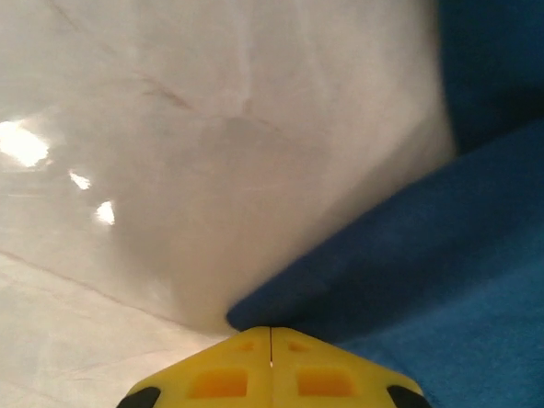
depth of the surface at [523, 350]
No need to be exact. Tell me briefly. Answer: Somewhere near 10 centimetres.
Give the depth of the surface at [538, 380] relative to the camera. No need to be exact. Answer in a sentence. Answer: It's 11 centimetres away.
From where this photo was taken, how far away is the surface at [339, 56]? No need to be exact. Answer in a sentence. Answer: It's 7 centimetres away.
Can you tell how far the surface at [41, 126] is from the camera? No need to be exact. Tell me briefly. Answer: About 7 centimetres.
